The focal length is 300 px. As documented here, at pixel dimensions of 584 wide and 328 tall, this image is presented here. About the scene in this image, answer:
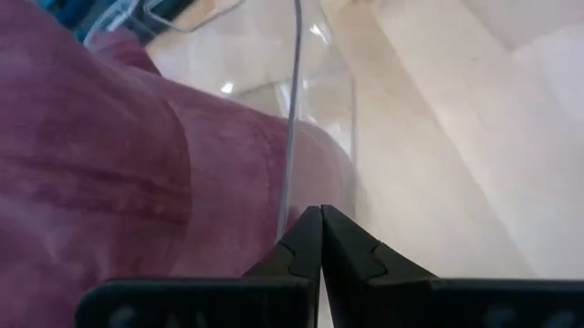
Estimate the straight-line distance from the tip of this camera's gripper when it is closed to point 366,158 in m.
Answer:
0.081

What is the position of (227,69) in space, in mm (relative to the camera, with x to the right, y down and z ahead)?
(-67, -98, 297)

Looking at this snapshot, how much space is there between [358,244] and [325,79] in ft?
0.557

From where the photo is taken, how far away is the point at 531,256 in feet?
0.405

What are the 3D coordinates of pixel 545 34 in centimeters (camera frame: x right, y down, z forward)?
(12.9, -6.9, 15.1)

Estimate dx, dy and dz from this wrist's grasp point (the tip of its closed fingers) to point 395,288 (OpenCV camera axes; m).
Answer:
(0.007, 0.001, -0.061)

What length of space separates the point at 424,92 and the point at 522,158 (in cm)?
6.2

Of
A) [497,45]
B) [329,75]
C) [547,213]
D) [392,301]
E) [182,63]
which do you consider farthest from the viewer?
[182,63]

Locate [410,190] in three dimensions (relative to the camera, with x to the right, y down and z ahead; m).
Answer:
(0.062, 0.013, 0.159)

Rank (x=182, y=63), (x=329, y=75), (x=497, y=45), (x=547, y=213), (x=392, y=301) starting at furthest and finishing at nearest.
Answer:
(x=182, y=63) > (x=329, y=75) > (x=497, y=45) > (x=547, y=213) > (x=392, y=301)

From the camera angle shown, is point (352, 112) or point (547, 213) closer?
point (547, 213)

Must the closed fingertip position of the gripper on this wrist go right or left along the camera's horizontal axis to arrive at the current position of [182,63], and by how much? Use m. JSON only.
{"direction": "left", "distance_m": 0.145}

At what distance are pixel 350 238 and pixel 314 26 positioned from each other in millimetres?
220

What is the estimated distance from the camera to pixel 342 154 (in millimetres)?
189

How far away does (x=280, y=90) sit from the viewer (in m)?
0.242

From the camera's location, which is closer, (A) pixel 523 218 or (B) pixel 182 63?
(A) pixel 523 218

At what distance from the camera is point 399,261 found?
0.212 ft

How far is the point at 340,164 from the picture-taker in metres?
0.184

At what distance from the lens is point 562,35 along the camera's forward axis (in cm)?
14.7

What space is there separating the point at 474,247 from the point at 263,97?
0.185 metres

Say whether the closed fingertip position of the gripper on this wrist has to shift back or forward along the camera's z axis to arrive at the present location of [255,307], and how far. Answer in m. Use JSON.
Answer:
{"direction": "back", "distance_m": 0.074}

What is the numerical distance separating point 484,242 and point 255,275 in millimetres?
122

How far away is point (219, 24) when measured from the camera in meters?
0.339

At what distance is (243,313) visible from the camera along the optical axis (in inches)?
1.40

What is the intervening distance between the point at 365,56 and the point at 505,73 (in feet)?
0.282

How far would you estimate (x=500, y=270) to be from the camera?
127 millimetres
